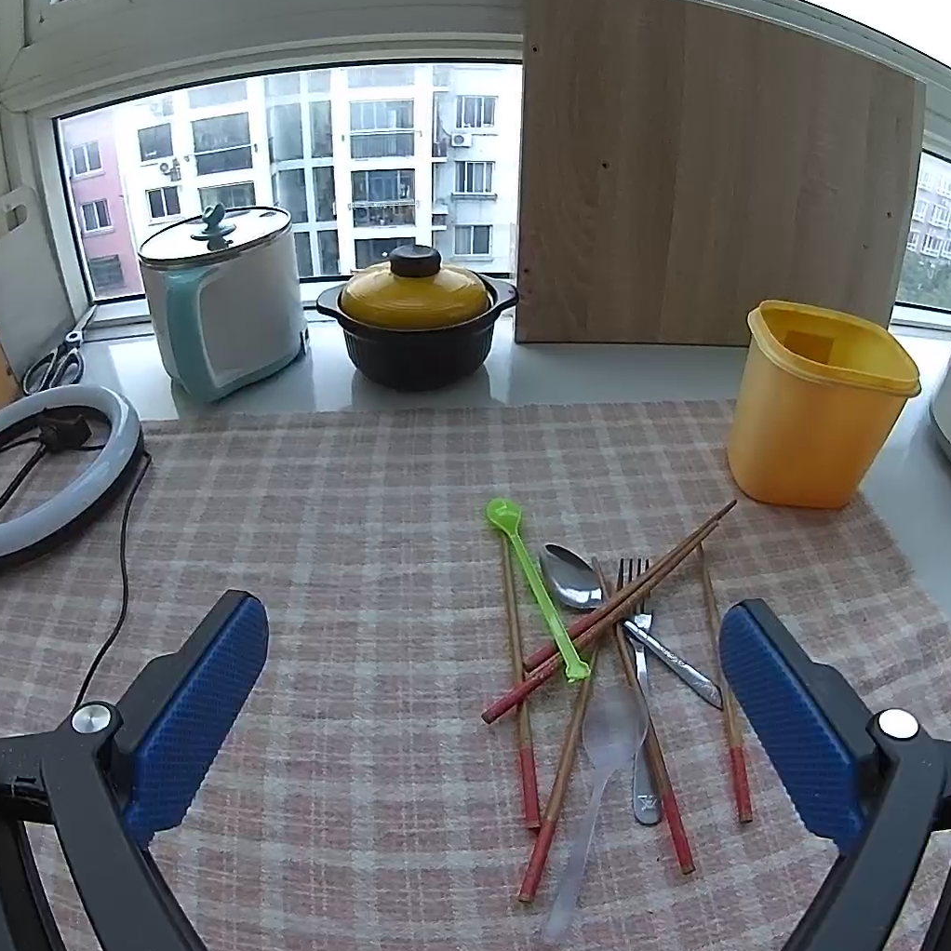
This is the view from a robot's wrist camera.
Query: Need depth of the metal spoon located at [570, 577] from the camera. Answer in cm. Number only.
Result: 36.9
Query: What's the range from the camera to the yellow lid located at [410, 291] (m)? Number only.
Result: 0.519
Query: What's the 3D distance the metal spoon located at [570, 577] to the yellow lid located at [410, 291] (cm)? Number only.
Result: 30.1
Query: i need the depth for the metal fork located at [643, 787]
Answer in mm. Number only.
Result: 266
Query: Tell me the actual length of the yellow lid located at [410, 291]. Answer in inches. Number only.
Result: 5.4
